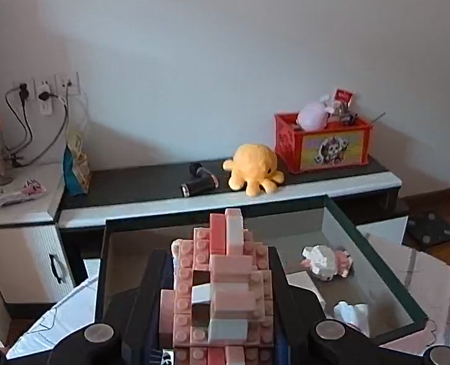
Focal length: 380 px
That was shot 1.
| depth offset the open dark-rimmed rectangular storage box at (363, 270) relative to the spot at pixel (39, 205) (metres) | -0.70 |
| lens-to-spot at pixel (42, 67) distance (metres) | 1.21 |
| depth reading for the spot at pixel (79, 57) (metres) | 1.23 |
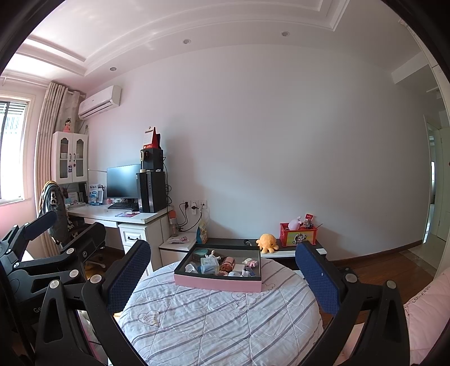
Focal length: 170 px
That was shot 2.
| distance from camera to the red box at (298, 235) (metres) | 1.41 |
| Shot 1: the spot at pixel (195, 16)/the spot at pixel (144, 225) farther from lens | spot at pixel (195, 16) |
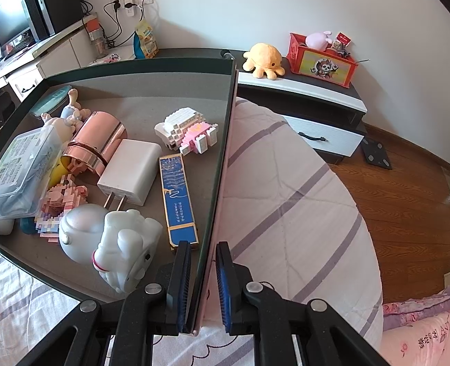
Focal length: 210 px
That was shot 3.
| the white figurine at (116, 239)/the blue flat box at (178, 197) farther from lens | blue flat box |
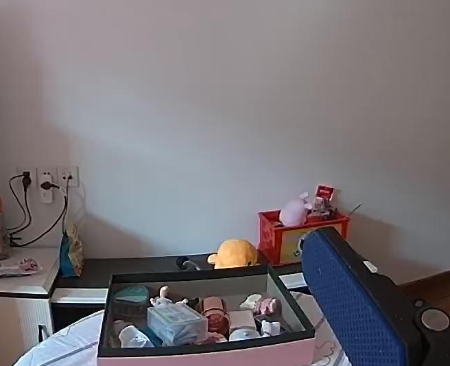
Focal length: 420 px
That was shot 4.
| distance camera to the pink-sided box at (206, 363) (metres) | 0.51 |
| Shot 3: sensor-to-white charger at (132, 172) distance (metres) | 0.15 |
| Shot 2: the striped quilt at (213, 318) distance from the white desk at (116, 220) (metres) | 1.30 |
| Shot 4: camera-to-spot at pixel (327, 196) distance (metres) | 1.80 |
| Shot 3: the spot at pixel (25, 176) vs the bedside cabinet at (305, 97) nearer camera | spot at pixel (25, 176) |
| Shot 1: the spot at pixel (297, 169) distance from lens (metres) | 1.36 |
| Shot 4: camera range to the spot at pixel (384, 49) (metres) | 1.79 |
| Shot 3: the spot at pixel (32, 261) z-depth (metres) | 0.12 |
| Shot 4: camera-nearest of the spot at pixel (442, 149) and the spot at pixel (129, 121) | spot at pixel (129, 121) |
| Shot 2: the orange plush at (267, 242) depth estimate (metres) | 1.38 |
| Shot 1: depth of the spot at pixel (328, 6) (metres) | 1.33 |
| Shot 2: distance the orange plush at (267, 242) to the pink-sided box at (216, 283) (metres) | 0.98 |
